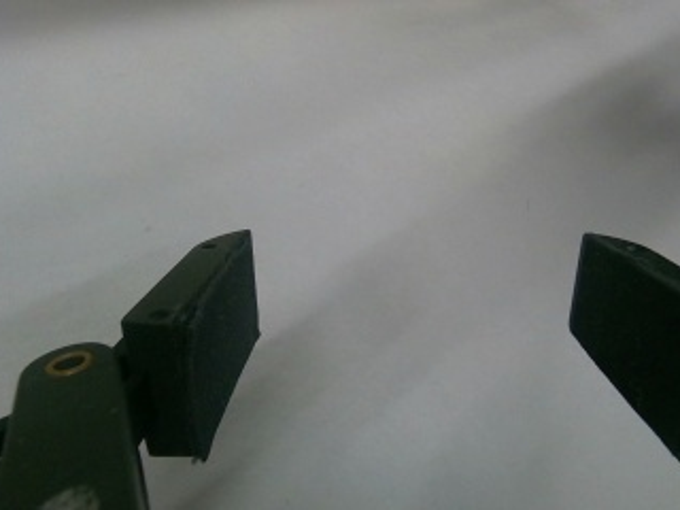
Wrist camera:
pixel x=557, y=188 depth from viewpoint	212 mm
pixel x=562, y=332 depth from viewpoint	170 mm
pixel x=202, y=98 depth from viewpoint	179 mm
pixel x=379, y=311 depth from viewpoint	154 mm
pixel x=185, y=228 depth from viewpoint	150 mm
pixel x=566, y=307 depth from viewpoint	177 mm
